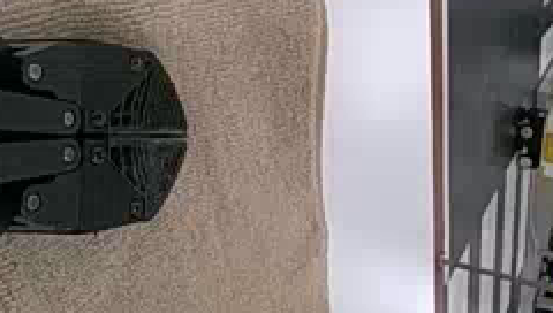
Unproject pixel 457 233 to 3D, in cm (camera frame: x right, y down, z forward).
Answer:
(140.5, 60.2, 373.6)

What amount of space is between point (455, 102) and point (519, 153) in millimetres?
2601

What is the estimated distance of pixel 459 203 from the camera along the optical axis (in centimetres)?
367.4

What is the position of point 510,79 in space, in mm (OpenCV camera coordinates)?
(2283, -753, 4573)

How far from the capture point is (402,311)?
50.5 centimetres

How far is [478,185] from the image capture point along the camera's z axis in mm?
4082

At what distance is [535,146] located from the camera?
5213 millimetres

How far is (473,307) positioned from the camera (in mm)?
4429

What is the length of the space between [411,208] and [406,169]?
49 millimetres

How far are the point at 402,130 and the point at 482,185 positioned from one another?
412.7 centimetres

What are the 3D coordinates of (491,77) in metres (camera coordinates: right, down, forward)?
(1.839, -0.678, 4.021)

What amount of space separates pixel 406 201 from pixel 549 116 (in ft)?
17.41

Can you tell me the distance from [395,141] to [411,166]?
48 millimetres

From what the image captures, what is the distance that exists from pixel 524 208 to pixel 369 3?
255.84 inches

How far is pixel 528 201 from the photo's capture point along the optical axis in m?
6.28

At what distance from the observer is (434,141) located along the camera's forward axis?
3.04 metres

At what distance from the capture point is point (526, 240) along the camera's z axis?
21.421 ft

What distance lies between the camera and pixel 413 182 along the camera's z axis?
470mm
